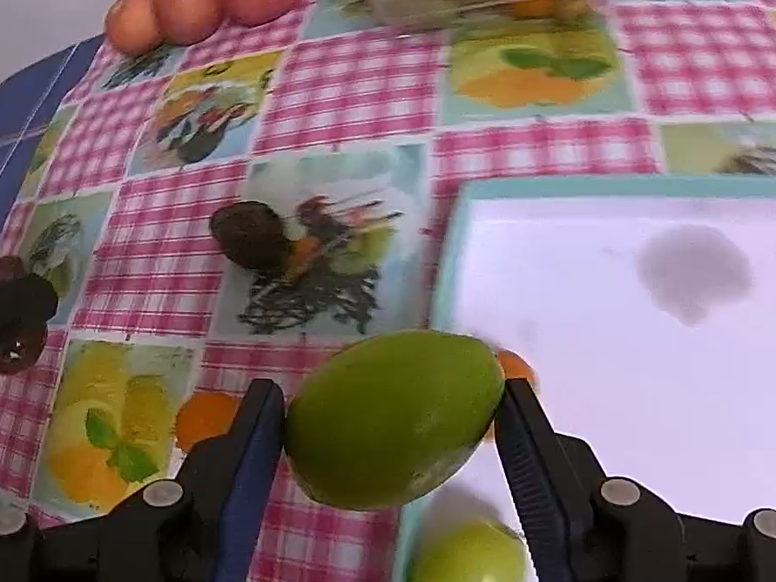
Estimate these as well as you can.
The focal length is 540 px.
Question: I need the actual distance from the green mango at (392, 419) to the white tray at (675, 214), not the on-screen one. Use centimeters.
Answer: 19.7 centimeters.

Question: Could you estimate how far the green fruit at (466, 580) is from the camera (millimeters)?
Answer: 157 millimeters.

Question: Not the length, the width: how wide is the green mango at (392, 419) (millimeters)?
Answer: 49 millimeters.

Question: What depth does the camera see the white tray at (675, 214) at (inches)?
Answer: 9.1 inches.

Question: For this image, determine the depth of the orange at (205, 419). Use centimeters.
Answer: 22.9 centimeters.

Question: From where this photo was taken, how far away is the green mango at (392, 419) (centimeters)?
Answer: 10.1 centimeters.

